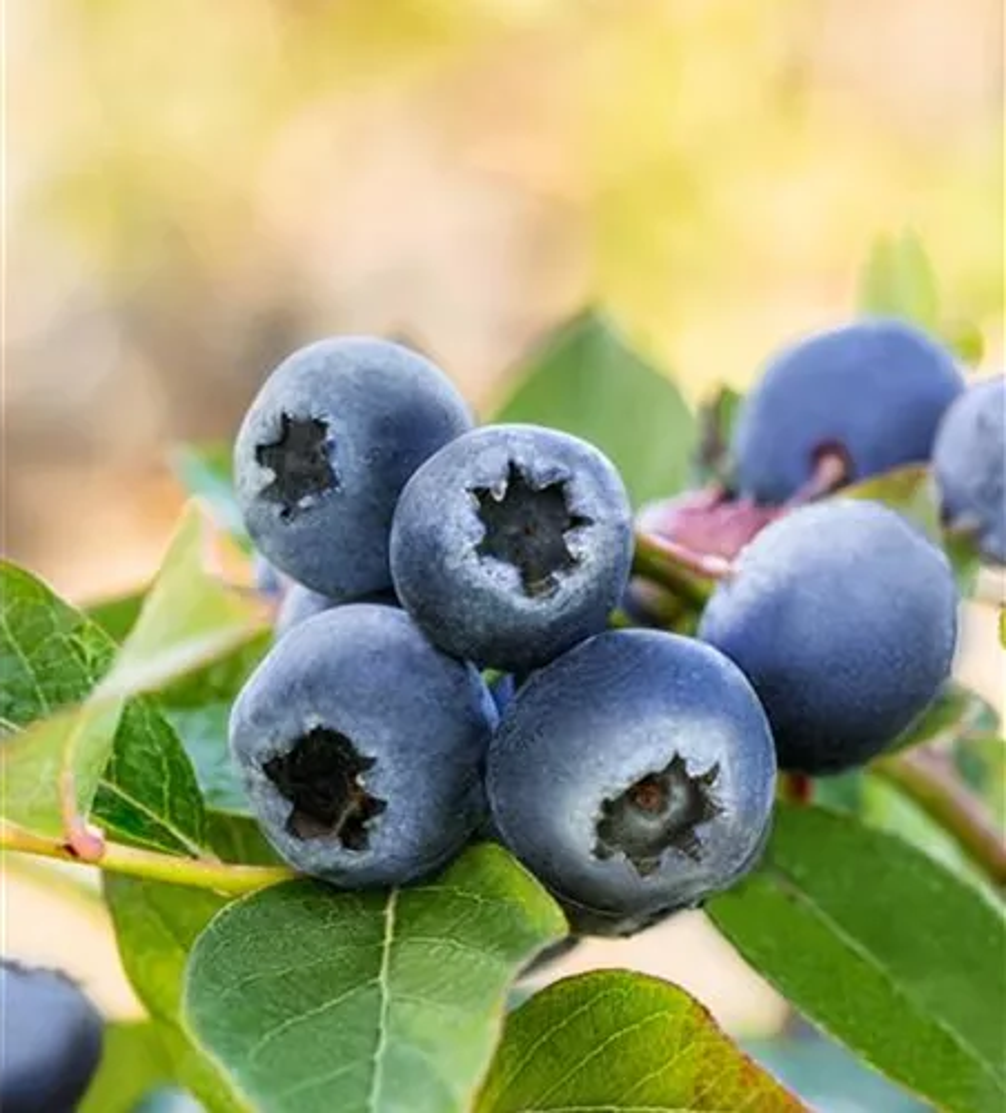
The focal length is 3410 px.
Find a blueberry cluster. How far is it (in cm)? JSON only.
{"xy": [526, 602], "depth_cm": 18.2}
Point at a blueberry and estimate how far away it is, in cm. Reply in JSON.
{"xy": [633, 775], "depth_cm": 17.9}
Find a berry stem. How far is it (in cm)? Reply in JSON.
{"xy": [677, 568], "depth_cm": 20.7}
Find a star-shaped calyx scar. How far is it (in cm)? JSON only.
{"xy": [528, 528], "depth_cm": 18.4}
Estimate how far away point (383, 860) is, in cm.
18.3
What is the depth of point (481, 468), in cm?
18.2
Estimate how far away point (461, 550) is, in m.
0.181
